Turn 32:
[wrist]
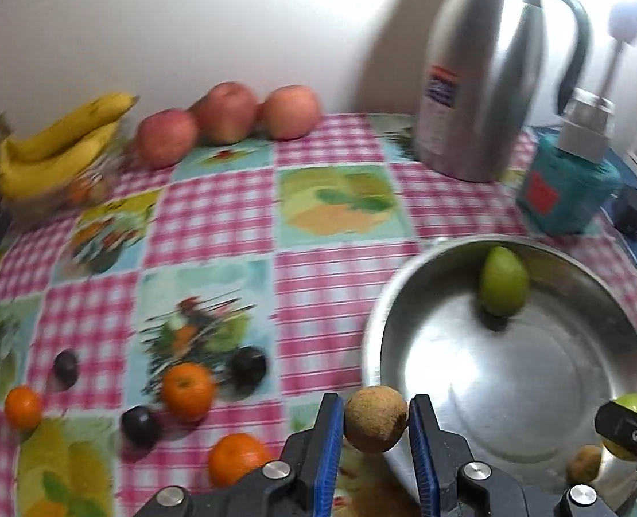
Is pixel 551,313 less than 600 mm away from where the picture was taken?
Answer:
yes
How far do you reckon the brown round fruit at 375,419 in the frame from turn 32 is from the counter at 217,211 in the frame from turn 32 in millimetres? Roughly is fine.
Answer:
268 mm
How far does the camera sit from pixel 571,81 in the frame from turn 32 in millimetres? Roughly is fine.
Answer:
227 mm
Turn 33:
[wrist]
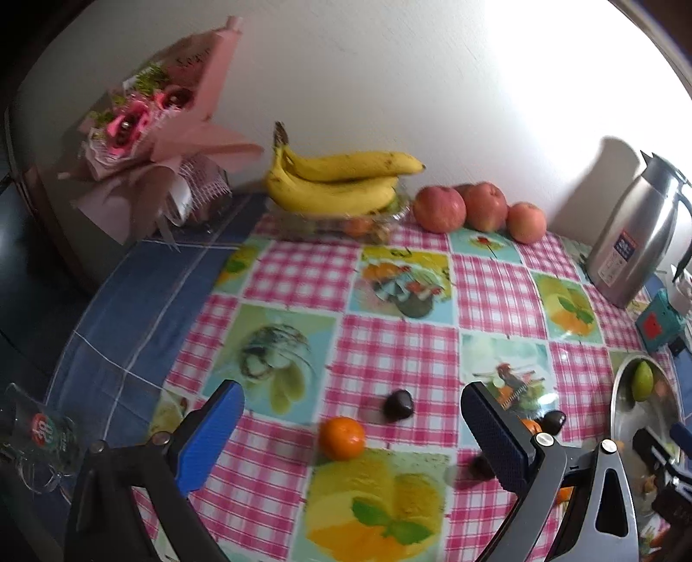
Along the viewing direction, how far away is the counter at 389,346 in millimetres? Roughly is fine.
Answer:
257 mm
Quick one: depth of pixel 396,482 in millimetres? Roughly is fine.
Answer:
178 mm
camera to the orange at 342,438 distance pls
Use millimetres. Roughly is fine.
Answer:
177 mm
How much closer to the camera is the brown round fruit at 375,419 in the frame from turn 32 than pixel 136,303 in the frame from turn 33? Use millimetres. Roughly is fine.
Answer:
181 mm
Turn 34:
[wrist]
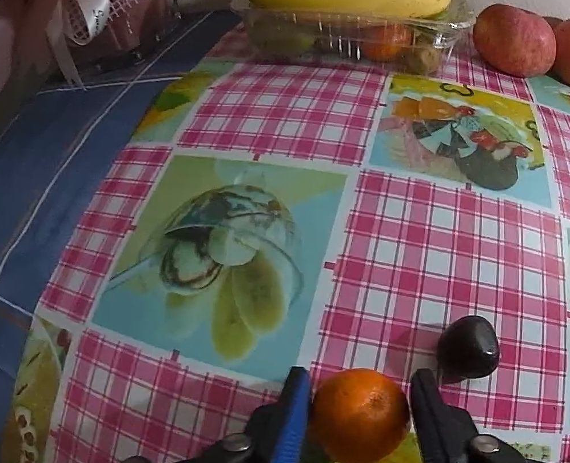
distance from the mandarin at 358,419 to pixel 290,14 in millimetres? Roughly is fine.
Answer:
259 mm
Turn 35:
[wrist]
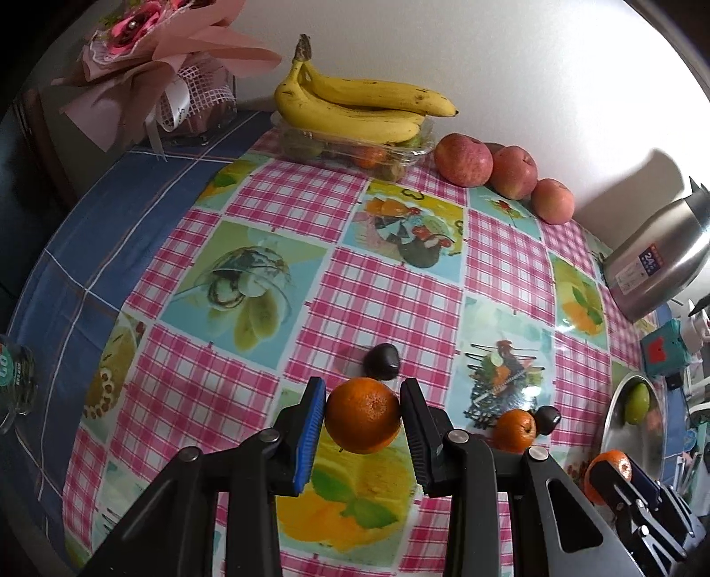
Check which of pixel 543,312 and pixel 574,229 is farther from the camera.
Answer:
pixel 574,229
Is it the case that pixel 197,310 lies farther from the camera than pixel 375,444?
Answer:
yes
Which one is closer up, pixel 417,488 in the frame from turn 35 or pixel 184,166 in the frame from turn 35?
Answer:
pixel 417,488 in the frame from turn 35
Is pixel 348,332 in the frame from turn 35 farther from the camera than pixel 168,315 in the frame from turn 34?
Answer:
yes
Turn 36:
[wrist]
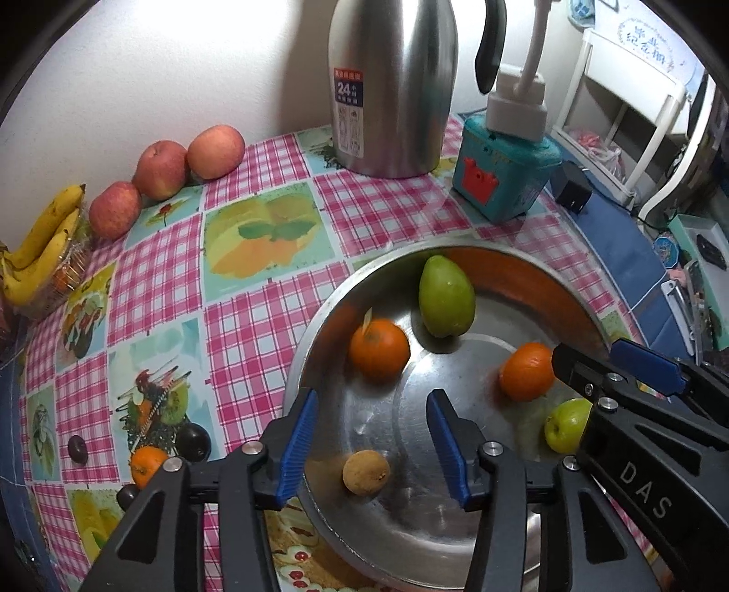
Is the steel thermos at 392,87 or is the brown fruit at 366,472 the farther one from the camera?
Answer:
the steel thermos
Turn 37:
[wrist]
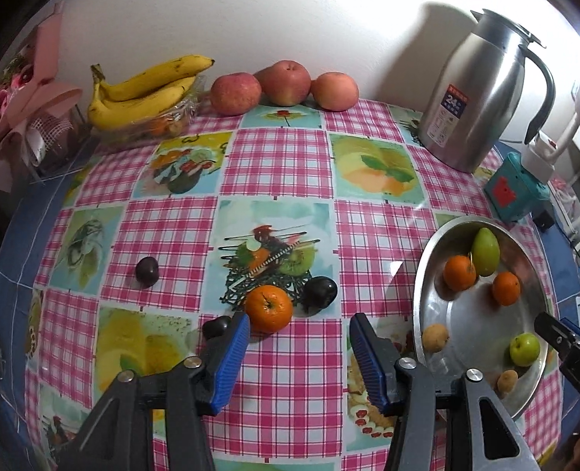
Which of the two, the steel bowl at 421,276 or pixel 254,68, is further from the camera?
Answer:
pixel 254,68
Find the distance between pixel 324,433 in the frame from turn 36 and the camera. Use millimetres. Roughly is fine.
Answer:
151 mm
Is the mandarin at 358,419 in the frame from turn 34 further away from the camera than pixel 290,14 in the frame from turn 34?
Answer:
no
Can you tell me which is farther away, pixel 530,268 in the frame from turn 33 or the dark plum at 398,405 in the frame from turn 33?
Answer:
pixel 530,268 in the frame from turn 33
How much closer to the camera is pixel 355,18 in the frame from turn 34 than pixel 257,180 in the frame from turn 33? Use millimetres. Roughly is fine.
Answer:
227 mm
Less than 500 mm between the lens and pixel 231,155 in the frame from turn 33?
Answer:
yes
